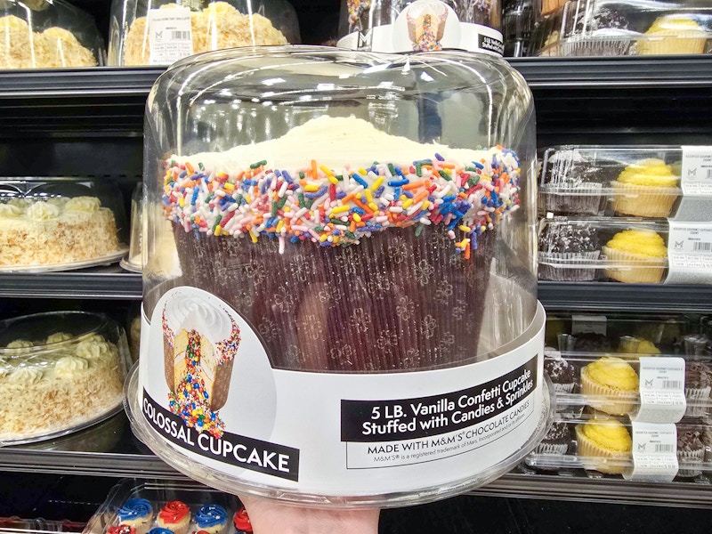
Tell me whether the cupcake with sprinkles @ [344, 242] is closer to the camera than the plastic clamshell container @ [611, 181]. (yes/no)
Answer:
Yes
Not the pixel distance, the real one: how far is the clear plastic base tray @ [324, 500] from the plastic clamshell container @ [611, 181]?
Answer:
Close to 50.0cm.
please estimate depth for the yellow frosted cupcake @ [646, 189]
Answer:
It's 68.9cm away.
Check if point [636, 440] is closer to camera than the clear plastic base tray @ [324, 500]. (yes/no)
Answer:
No
